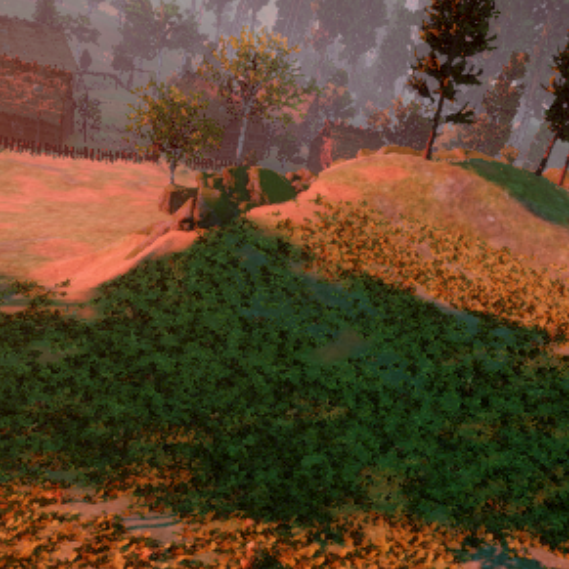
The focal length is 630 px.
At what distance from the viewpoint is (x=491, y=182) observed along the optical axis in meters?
41.8

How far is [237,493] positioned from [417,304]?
1419cm

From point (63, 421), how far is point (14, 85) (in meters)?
63.7

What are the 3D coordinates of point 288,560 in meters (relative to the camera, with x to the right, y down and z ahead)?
(0.12, 6.80, 15.07)

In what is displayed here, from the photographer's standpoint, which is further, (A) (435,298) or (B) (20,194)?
(B) (20,194)

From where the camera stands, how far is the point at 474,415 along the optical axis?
2128 centimetres

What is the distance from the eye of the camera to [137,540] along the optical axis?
15432mm

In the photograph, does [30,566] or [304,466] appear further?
[304,466]

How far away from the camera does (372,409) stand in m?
22.7

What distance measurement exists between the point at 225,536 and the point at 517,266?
26.4 meters

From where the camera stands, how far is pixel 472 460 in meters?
19.1

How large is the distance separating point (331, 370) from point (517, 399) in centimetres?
764

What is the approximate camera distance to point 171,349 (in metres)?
27.4

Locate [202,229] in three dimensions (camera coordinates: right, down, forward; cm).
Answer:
(-397, -270, 3486)

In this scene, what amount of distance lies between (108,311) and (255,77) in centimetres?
5193

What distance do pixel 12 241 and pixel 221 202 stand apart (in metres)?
18.2

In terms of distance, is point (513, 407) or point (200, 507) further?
point (513, 407)

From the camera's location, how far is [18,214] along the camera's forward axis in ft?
177

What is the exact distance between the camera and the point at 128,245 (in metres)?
40.6

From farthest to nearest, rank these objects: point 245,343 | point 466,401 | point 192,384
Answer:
point 245,343 > point 192,384 > point 466,401

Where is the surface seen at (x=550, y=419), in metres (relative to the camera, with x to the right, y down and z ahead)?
(9.33, 4.73, 20.35)

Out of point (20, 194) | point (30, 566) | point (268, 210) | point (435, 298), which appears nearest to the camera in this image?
point (30, 566)

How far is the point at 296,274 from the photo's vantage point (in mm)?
30890
